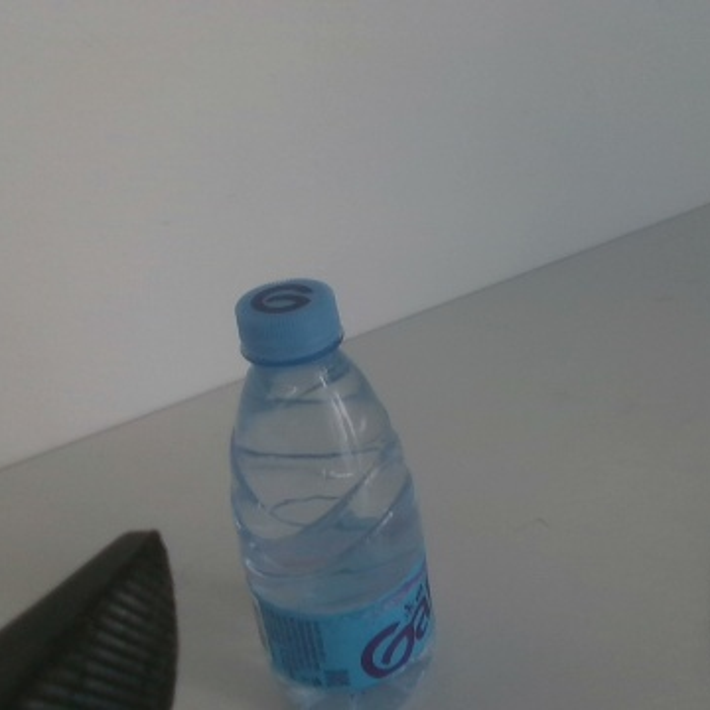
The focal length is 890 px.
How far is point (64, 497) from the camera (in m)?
0.482
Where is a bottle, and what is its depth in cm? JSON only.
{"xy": [328, 523], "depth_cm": 29.7}
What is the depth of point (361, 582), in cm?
31.0
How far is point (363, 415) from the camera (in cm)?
30.5
